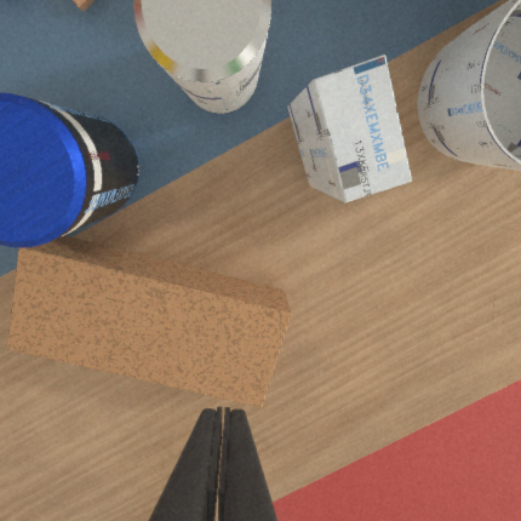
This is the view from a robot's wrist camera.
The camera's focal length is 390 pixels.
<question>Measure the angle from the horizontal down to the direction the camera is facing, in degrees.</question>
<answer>around 75°</answer>
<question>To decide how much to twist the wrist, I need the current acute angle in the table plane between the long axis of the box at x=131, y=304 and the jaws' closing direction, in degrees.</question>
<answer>around 14°</answer>
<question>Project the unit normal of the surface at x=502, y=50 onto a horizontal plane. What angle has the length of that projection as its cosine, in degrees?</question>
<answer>around 90°</answer>
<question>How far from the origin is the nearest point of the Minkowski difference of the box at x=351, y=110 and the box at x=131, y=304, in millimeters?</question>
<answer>around 84 millimeters</answer>
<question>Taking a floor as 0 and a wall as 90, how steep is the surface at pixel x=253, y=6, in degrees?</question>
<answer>around 0°</answer>
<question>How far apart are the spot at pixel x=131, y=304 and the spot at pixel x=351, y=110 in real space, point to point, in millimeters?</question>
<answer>around 183 millimeters</answer>
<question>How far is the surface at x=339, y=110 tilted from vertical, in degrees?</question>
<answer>around 90°</answer>
